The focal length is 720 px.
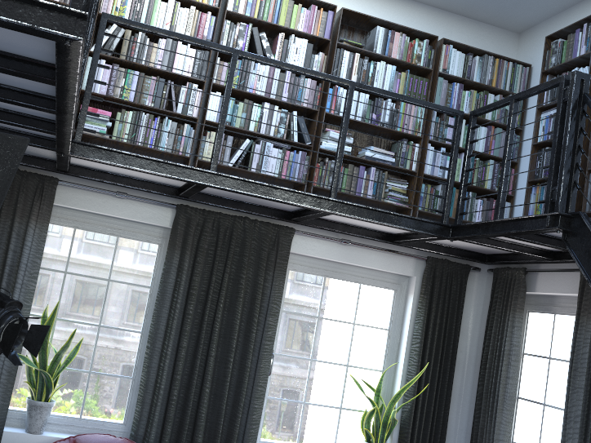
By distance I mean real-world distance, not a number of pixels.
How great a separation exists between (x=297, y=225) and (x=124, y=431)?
2.03 meters

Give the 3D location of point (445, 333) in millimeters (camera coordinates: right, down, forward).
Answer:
(1220, 911, 5953)

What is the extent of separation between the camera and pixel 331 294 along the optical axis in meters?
5.94

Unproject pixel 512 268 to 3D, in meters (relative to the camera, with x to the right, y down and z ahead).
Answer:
(1.71, 0.37, 5.76)

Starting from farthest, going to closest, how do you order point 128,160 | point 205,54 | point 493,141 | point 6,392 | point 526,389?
point 493,141 → point 526,389 → point 205,54 → point 6,392 → point 128,160

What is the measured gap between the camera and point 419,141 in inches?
230

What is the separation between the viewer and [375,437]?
5.80 metres

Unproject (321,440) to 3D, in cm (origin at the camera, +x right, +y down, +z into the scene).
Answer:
(20, 175, 582)

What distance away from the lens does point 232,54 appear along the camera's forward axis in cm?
469

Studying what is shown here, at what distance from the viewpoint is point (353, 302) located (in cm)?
599

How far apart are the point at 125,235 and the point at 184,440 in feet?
5.12

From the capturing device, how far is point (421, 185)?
5774 millimetres

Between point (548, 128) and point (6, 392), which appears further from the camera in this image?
point (548, 128)

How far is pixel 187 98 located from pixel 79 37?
10.1ft

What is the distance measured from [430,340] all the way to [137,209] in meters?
2.57

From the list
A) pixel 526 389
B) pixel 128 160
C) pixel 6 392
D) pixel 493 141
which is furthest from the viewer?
pixel 493 141

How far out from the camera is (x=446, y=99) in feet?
19.5

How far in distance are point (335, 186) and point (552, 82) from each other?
1481mm

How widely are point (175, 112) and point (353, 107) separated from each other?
55.6 inches

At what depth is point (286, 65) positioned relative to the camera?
4.79 meters

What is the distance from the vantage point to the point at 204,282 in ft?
17.7

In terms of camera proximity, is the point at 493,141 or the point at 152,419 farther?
the point at 493,141

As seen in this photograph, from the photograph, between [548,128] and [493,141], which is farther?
[493,141]
